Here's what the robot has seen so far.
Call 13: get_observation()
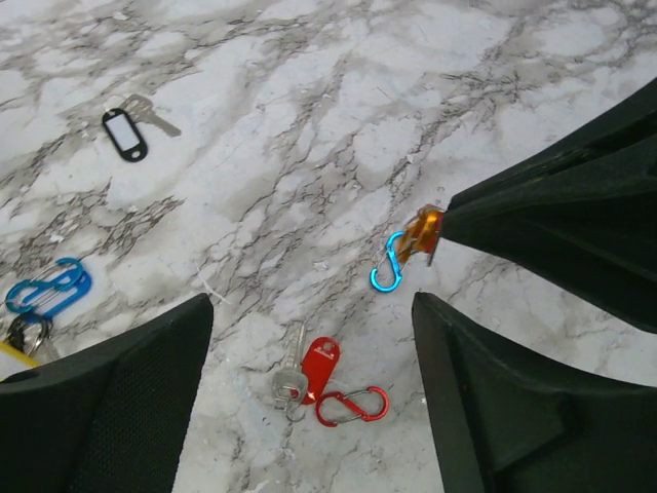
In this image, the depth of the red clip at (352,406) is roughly 275 millimetres.
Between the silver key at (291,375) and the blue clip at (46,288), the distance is 178 millimetres.
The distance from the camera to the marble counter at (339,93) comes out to 351 millimetres.
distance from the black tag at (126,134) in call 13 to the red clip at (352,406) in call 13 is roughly 268 millimetres
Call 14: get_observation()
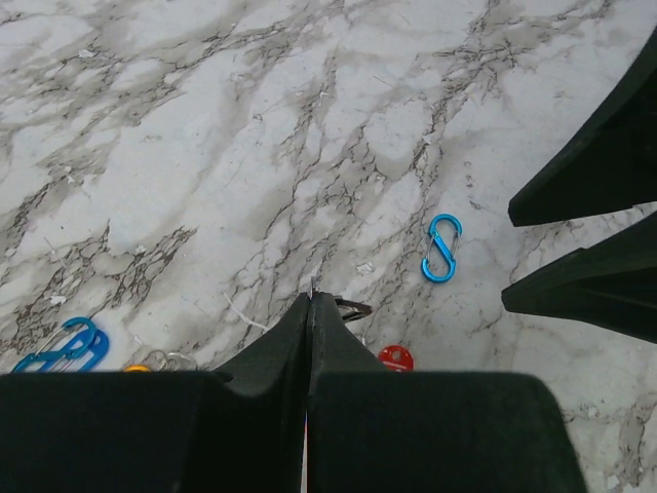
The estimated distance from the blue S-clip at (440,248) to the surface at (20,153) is 302 millimetres.
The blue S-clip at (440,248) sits 274 millimetres from the camera.
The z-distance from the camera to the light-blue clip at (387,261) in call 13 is 313 millimetres.
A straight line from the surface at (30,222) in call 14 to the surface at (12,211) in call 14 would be 15 millimetres long.
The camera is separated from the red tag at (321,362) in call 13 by 282 millimetres.
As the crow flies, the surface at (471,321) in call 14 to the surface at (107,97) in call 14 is 313 millimetres.
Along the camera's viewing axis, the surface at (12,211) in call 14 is 263 millimetres out.
